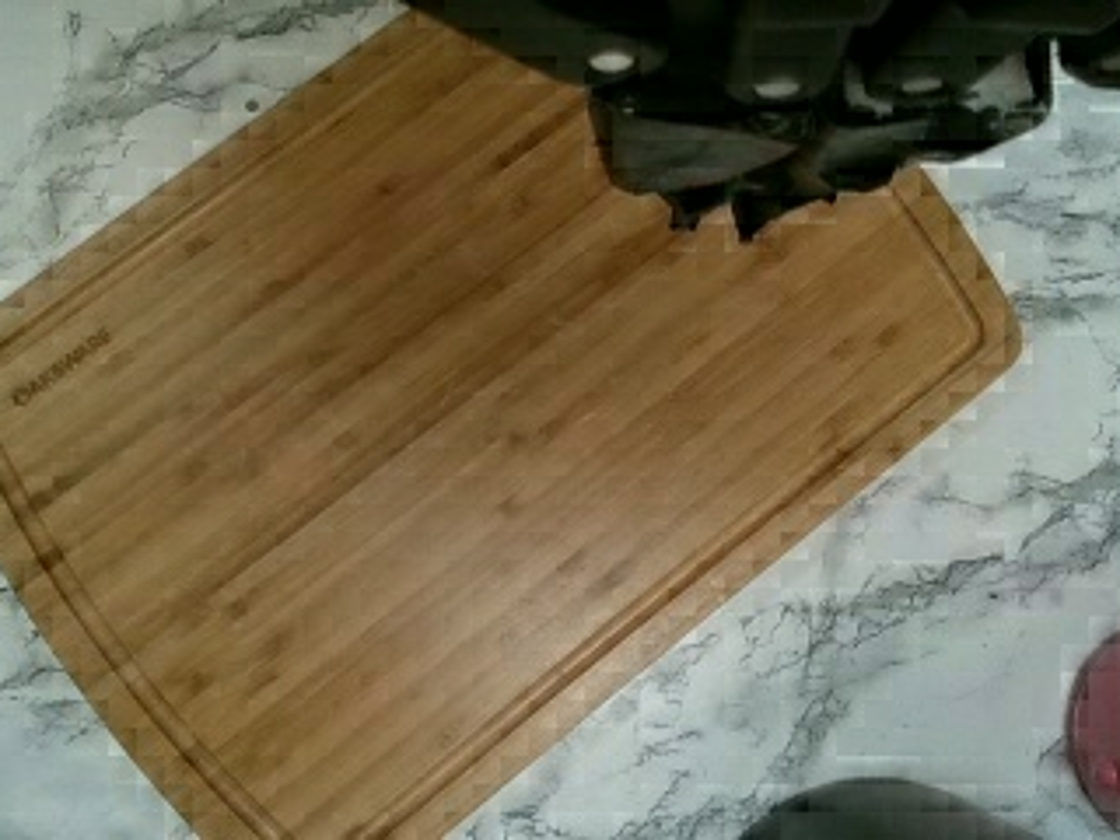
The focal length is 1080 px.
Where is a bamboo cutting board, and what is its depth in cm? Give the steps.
Location: (397, 428)
Edges: (265, 116), (664, 648)
Size in the image = sqrt((664 - 265)**2 + (648 - 116)**2) = 665 px
Physical size ~ 29.3 cm
Distance = focal length * physical size / size in the image = 1080 * 29.3 / 665 = 47.6 cm
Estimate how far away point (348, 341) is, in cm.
47.0
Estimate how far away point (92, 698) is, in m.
0.447
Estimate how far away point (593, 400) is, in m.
0.465
